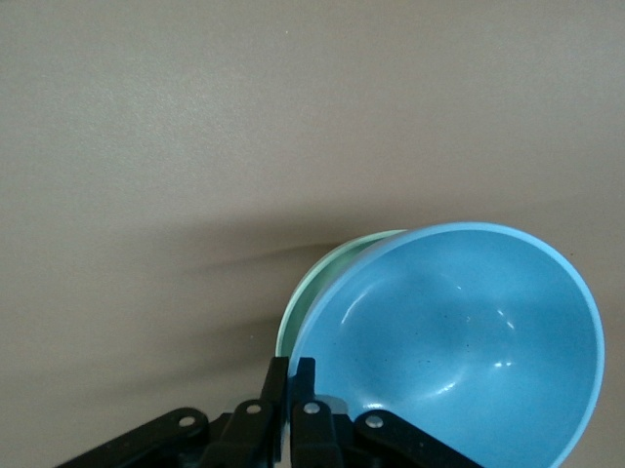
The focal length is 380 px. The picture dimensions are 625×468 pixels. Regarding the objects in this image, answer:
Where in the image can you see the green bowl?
[317, 288]

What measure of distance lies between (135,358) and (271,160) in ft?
0.489

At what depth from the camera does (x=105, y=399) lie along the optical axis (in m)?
0.235

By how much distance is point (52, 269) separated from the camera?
0.710ft

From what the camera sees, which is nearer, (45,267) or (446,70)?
(45,267)

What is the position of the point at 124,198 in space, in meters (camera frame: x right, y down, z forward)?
(-0.110, -0.023, 0.217)

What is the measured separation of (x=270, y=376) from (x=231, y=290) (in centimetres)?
10.3

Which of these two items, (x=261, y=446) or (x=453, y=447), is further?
(x=453, y=447)

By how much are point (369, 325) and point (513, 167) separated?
0.160 metres

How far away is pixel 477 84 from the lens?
0.799 feet

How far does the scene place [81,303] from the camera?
0.222m

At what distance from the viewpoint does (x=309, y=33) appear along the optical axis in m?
0.220

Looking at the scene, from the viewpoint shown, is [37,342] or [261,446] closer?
[261,446]

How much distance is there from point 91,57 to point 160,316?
15.1 centimetres

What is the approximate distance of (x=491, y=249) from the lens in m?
0.159

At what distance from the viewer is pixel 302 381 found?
0.457ft

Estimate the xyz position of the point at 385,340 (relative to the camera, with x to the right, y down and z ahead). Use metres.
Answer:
(0.034, 0.051, 0.187)

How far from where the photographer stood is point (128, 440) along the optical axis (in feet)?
0.331
